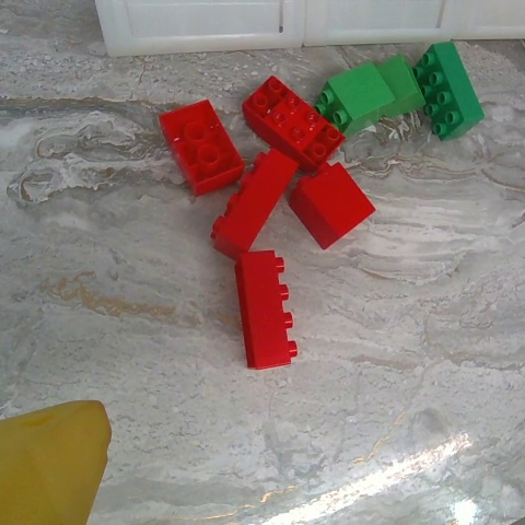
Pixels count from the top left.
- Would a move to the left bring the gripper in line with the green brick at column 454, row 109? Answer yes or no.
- No.
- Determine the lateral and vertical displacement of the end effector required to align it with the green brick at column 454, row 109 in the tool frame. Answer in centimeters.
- Right: 9.6 centimeters and up: 3.9 centimeters.
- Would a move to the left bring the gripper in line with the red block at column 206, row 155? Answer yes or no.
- Yes.
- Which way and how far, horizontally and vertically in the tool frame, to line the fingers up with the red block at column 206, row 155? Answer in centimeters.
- Left: 6.7 centimeters and up: 2.0 centimeters.
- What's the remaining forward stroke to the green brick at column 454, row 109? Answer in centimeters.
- Around 25.7 centimeters.
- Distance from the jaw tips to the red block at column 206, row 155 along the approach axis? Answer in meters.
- Around 0.185 meters.
